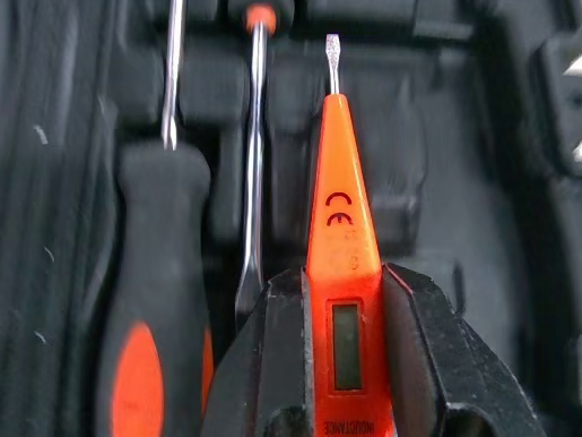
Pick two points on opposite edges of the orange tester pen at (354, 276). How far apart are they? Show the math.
True size ≈ 1.6 cm
Edge pixels: (308, 278), (382, 276)
Size in the image = sqrt((382 - 308)^2 + (278 - 276)^2) = 74 px
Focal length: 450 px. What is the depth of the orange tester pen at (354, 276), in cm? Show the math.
Depth = focal length * true size / size in the image = 450 * 1.6 / 74 = 9.7 cm
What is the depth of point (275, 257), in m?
0.117
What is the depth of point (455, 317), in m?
0.075
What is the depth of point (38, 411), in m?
0.090
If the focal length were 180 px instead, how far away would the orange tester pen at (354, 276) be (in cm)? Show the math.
Depth = focal length * true size / size in the image = 180 * 1.6 / 74 = 3.9 cm
